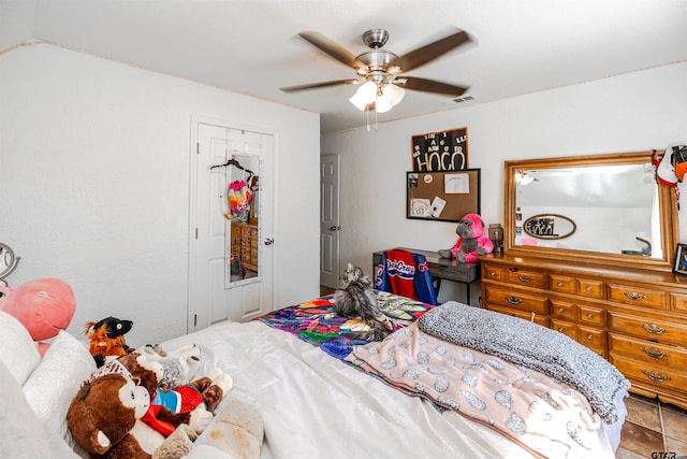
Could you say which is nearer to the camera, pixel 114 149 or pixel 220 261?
pixel 114 149

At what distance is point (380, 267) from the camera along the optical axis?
3.31 m

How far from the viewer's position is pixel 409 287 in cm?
309

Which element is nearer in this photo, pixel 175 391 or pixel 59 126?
pixel 175 391

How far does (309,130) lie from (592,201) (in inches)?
114

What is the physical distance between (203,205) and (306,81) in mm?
1442

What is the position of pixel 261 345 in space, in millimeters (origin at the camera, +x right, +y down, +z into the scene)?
(-423, 597, 1681)

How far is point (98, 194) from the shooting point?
242 centimetres

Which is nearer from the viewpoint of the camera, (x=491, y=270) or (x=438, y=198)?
(x=491, y=270)

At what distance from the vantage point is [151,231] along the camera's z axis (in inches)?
106

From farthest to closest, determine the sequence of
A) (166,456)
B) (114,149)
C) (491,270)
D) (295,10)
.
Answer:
1. (491,270)
2. (114,149)
3. (295,10)
4. (166,456)

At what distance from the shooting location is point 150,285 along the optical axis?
2.71 metres

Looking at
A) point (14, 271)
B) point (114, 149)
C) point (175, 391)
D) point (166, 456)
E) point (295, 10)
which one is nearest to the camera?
point (166, 456)

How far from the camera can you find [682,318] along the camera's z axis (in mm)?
2150

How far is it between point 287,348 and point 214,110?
237cm

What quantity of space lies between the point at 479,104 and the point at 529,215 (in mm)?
1262

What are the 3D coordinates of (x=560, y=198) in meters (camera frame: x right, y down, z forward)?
(1.98, -0.28, 2.97)

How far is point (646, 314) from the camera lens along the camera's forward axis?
2.26m

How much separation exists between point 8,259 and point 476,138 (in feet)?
13.0

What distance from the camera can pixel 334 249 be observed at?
5.06 m

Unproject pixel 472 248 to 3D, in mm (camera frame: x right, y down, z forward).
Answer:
(1308, 195, 3299)

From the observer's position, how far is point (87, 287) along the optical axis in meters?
2.40

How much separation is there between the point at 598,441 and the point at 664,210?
2297 millimetres
